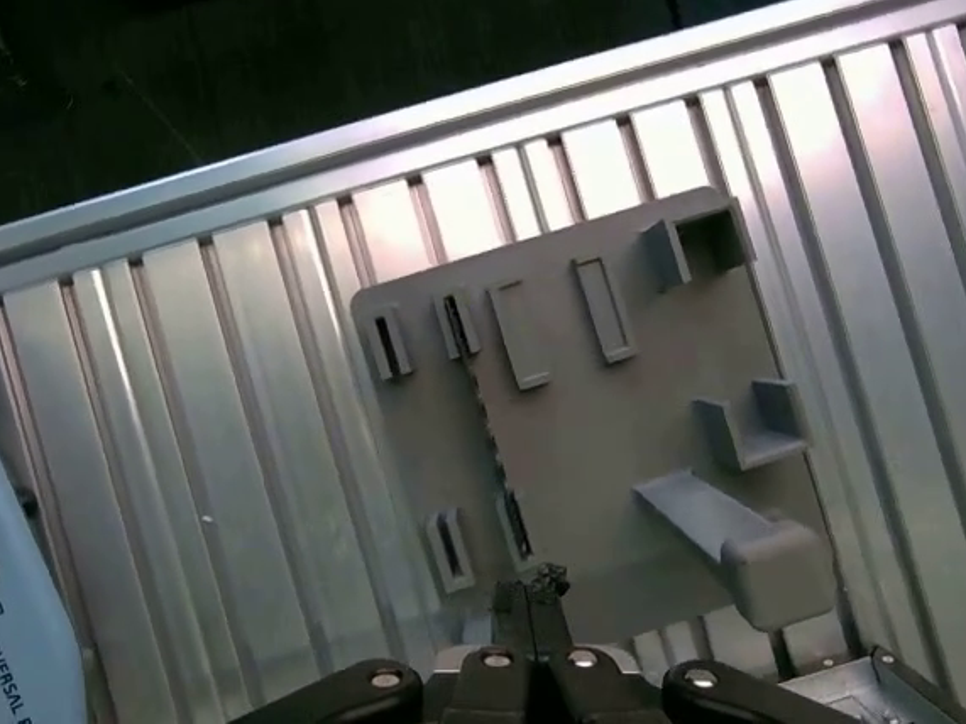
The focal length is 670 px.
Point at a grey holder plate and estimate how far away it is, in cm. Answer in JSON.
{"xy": [613, 325], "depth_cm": 34.5}
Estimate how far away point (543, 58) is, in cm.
116.7
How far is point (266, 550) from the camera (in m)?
0.36
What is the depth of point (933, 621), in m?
0.36
